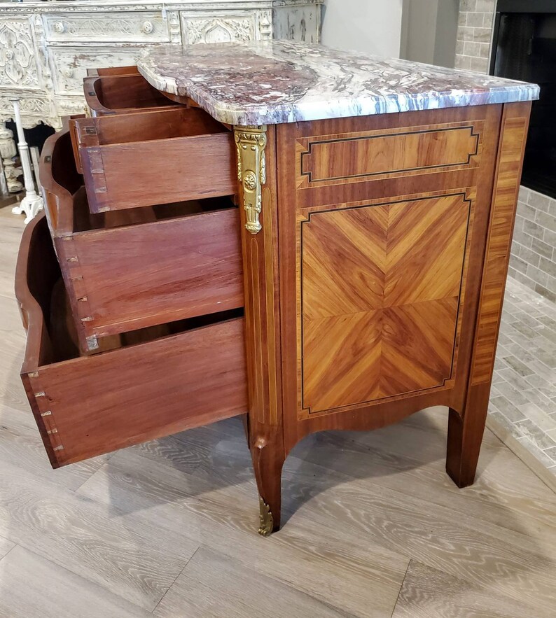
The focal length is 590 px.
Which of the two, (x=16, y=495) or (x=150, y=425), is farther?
(x=16, y=495)

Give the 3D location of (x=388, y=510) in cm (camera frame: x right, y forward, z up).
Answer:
(24, 126, -43)

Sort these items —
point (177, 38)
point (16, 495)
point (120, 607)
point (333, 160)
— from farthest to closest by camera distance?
1. point (177, 38)
2. point (16, 495)
3. point (120, 607)
4. point (333, 160)

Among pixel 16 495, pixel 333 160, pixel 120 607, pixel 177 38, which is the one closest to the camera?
pixel 333 160

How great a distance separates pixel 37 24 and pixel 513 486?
253 centimetres

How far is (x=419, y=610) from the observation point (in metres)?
1.05

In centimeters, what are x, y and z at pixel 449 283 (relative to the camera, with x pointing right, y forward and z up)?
(31, 108, 5)

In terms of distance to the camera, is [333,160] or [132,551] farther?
[132,551]

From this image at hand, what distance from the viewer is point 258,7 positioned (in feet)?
7.40

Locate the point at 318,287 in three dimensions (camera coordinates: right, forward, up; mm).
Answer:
(68, 1003, 37)

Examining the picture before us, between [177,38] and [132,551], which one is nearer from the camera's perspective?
[132,551]

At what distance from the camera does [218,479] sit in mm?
1365

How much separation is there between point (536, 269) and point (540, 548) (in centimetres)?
123

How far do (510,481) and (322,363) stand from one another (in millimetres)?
591

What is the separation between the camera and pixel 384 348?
1099 millimetres

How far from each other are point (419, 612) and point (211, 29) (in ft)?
7.07

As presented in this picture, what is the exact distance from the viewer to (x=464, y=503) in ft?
4.19

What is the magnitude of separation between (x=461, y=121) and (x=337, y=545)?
0.83 meters

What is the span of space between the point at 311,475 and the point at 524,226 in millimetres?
1351

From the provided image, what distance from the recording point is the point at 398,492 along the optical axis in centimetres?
131

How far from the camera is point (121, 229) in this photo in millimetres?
912

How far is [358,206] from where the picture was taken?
0.96m

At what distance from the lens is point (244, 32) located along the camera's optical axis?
7.61 ft
